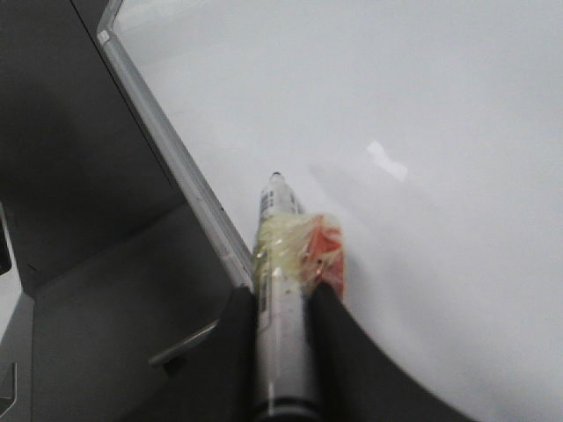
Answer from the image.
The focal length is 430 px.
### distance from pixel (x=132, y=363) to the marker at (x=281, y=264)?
112.1 centimetres.

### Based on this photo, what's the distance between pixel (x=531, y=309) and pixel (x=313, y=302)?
9.0 centimetres.

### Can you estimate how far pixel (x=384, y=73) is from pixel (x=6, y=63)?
88.0 centimetres.

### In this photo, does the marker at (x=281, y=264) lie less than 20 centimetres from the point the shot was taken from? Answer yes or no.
Yes.

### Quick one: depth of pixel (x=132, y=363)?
109.2 centimetres.

